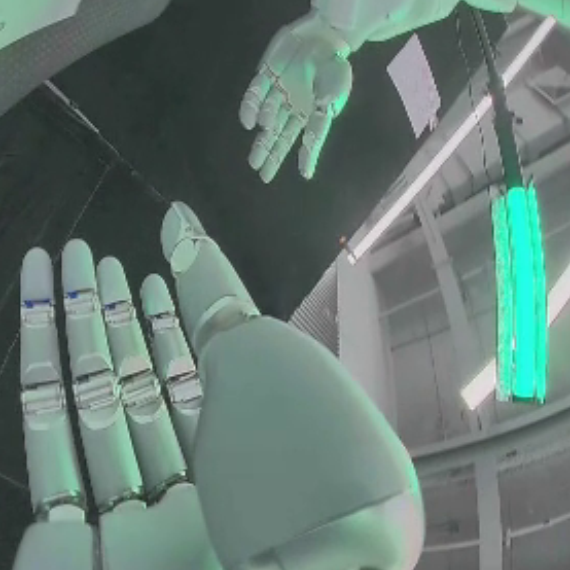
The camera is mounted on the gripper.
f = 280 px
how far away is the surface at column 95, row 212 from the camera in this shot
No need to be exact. Looking through the camera, the surface at column 95, row 212 is about 0.72 metres away.
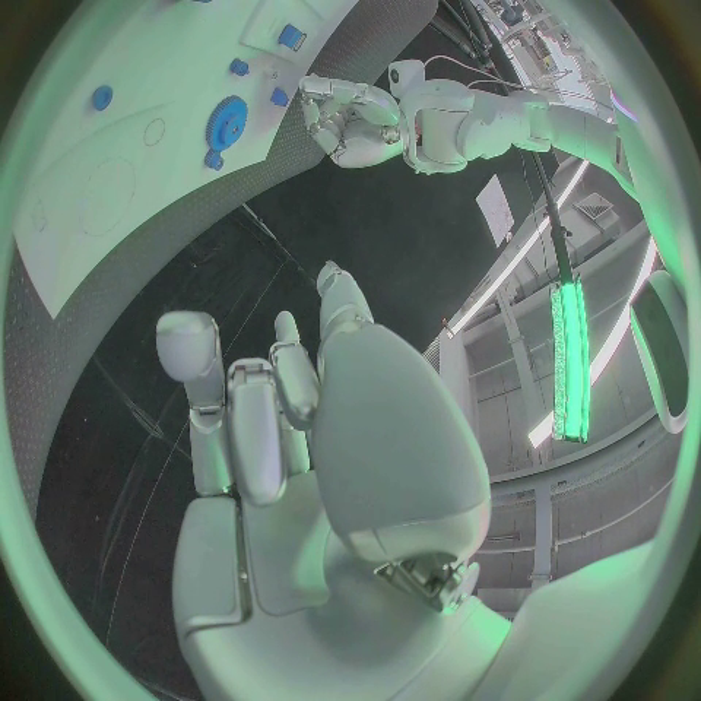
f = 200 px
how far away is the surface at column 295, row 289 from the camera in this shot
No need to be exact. Looking through the camera, the surface at column 295, row 289 is about 0.95 metres away.
